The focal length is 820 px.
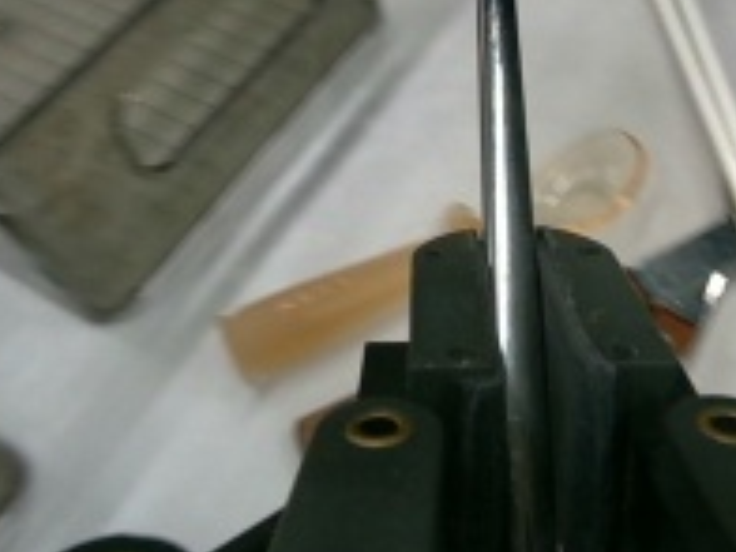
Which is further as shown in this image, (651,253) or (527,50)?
(527,50)

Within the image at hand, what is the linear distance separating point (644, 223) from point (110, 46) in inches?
5.96

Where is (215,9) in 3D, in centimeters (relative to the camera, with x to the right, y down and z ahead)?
(-3.9, -7.0, 21.5)

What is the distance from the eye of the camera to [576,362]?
3.09 inches

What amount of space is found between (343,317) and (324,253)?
0.03 meters

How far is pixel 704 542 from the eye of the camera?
5.9 cm

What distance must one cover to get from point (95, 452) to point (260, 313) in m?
0.06

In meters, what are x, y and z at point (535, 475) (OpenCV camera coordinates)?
(0.017, 0.020, 0.083)

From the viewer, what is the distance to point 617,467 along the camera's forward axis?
7.6 centimetres

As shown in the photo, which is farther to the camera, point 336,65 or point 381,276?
point 336,65

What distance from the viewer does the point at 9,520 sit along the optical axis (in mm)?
216

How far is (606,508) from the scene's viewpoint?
0.249 ft

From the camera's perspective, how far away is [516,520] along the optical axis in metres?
0.08

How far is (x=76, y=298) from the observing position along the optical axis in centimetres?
23.1

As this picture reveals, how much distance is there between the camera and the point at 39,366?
9.42 inches

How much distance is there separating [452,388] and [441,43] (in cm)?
22.6

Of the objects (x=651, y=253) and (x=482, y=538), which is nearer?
(x=482, y=538)

